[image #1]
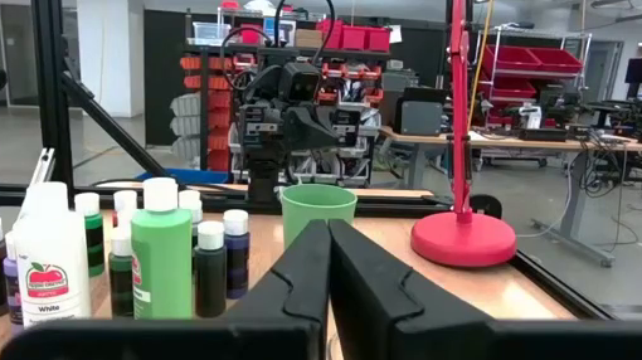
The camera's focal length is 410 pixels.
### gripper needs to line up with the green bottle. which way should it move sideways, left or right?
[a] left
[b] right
a

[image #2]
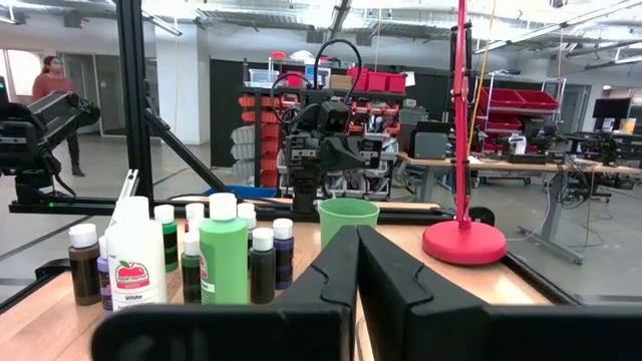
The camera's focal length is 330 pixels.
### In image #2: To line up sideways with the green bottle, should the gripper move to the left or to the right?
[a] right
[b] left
b

